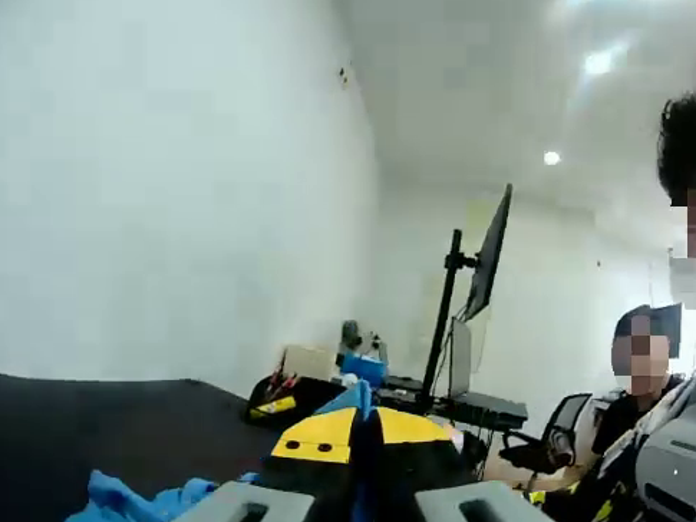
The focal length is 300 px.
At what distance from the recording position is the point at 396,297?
2514 millimetres

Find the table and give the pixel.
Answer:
(20, 432)

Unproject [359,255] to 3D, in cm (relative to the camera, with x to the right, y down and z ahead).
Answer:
(8.8, -3.9, 235.3)

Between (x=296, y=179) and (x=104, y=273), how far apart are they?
2.926ft

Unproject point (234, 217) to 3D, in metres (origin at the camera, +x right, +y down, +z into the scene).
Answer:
(-0.360, -0.141, 0.912)

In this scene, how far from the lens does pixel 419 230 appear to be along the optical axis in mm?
2634

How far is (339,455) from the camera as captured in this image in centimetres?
7.3

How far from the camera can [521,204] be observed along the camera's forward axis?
2.515m

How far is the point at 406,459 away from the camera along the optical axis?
2.64 inches

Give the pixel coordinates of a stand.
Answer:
(445,301)

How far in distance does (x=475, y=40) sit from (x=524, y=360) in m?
2.421

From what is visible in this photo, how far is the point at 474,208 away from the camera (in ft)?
8.495

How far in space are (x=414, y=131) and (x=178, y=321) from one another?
208.0cm

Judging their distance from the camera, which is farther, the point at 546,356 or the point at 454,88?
the point at 546,356

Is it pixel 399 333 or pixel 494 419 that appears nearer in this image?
pixel 494 419

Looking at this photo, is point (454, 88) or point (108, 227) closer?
point (108, 227)

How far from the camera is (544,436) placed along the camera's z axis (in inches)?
52.53

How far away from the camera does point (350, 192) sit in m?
1.959

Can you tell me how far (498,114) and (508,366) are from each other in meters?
1.994
